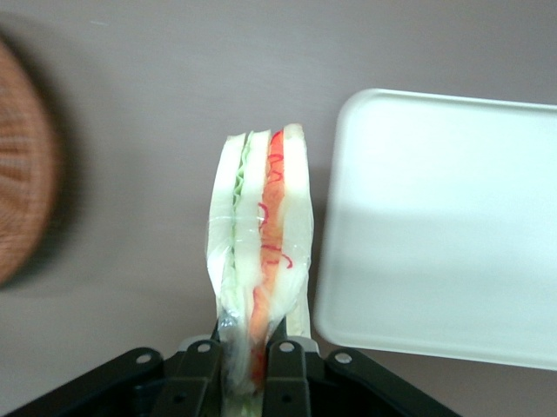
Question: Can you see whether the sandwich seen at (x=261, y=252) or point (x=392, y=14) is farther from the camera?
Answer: Point (x=392, y=14) is further away.

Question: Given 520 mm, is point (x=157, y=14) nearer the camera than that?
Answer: Yes

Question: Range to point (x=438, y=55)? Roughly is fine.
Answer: About 307 mm.

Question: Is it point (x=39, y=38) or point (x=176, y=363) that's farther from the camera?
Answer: The farther one is point (x=39, y=38).

